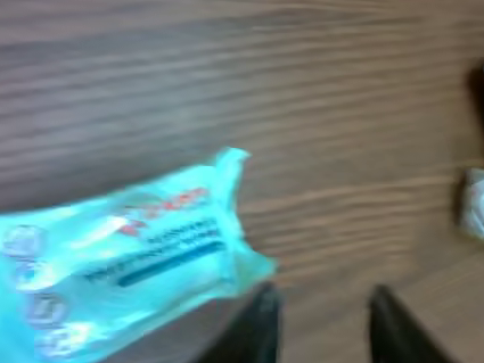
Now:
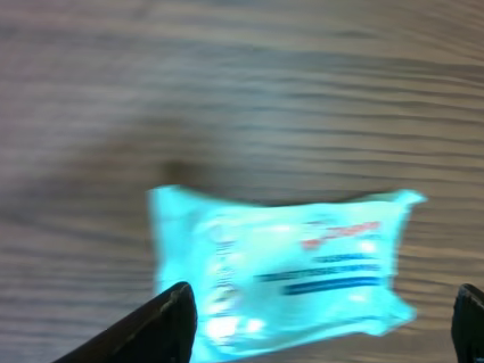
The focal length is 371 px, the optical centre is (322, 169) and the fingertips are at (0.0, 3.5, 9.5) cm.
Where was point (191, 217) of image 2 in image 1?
out of view
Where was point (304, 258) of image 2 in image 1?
[130, 244]
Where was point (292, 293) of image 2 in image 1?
[128, 283]
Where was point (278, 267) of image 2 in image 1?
[103, 262]
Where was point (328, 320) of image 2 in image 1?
[176, 297]
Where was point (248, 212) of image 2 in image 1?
[49, 215]
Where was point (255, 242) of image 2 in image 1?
[67, 244]
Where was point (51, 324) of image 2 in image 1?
out of view
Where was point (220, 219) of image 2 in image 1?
[21, 229]
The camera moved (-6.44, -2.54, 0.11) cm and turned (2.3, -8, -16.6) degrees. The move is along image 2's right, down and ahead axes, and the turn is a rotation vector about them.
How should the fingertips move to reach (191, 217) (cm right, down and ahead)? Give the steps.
Match in image 1: out of view, so can't triangulate
Depth by eye ≈ 17.6 cm
Right of the camera = (x - centre x) * depth / focal length = (191 - 322) * 17.6 / 371 = -6.2 cm
Down from the camera = (y - centre y) * depth / focal length = (217 - 169) * 17.6 / 371 = 2.3 cm
Offset = (right, down, depth) - fingertips = (-6.2, 2.3, 17.6) - (0.0, 3.5, 9.5) = (-6.2, -1.2, 8.1) cm
Between the fingers? no
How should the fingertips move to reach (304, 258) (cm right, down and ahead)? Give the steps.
Match in image 1: (130, 244)
Lens distortion: small
Without the rotation = (130, 244) rotated by (-2.3, 8, 16.6) degrees = (176, 207)
Parallax in x = 176 - 304 = -128 px
Pixels from centre = 176 - 322 = -146 px
Depth = (focal length * move right - pixels from centre * move ahead) / parallax = (371 * (-6.44) - (-146) * 0.11) / (-128) = (-2389.24 - (-16.06)) / (-128) = -2373.18 / (-128) = 18.5 cm
Right of the camera = (x - centre x) * depth / focal length = (304 - 322) * 18.5 / 371 = -0.9 cm
Down from the camera = (y - centre y) * depth / focal length = (258 - 169) * 18.5 / 371 = 4.4 cm
Offset = (right, down, depth) - fingertips = (-0.9, 4.4, 18.5) - (0.0, 3.5, 9.5) = (-0.9, 0.9, 9.0) cm
Between the fingers? no
